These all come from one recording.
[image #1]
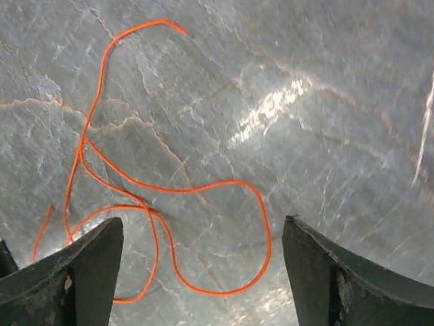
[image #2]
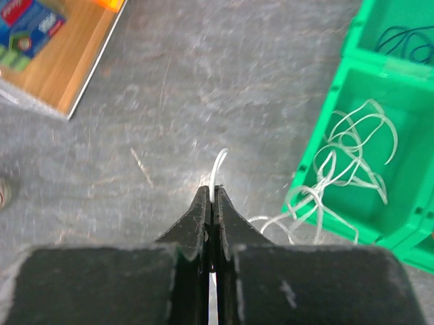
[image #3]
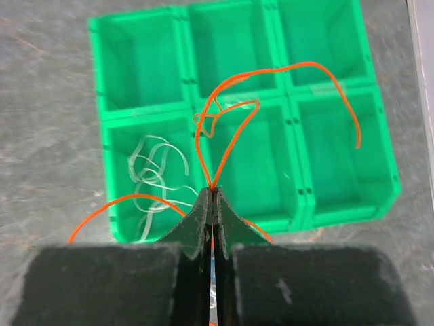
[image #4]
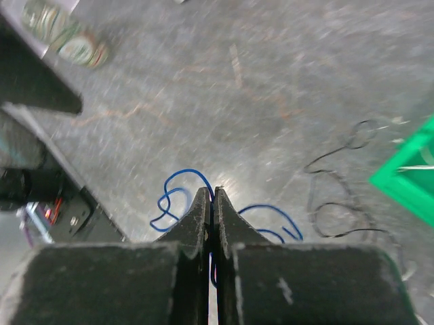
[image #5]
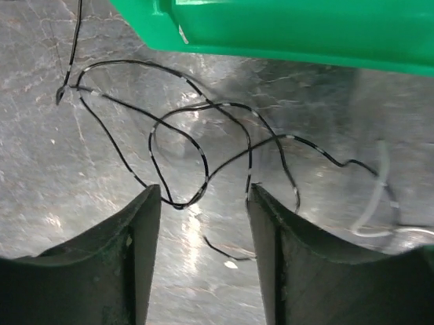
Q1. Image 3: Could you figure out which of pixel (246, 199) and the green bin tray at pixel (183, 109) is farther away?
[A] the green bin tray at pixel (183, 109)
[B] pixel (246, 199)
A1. [B]

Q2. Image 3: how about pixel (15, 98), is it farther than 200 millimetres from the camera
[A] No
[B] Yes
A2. [B]

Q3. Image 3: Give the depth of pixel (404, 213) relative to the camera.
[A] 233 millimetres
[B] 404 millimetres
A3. [B]

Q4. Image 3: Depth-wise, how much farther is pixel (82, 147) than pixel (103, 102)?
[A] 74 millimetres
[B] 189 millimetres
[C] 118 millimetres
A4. [A]

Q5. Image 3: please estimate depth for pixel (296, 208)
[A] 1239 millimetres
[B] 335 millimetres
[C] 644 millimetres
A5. [B]

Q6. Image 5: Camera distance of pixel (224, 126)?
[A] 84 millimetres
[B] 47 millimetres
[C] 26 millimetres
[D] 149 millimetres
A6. [D]

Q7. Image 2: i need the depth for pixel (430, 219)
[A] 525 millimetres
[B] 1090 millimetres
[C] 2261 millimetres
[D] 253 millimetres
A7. [D]

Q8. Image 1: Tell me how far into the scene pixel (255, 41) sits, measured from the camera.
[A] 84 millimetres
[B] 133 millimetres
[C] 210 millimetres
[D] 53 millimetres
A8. [C]

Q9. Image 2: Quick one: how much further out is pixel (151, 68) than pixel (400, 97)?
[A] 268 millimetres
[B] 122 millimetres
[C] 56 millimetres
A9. [B]

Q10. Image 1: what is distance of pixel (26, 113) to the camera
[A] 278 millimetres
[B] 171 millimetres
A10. [A]

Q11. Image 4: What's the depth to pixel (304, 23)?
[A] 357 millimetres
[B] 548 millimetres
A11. [A]

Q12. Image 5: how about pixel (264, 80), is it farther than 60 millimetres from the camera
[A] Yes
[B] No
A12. [A]

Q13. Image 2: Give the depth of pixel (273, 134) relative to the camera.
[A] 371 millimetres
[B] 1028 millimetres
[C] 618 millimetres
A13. [A]

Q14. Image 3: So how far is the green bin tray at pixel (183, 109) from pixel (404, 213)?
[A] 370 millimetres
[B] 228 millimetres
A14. [A]

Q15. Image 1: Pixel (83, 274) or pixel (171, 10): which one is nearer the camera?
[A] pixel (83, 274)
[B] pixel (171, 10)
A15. [A]

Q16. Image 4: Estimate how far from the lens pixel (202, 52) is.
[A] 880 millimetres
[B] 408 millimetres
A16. [B]

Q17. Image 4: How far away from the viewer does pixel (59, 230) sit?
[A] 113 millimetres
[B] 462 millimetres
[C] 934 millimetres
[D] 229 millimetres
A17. [B]

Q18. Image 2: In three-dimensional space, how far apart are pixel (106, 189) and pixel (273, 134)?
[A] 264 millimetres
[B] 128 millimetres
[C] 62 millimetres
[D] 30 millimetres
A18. [A]

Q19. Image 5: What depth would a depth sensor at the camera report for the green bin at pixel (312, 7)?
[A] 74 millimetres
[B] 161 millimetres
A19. [A]

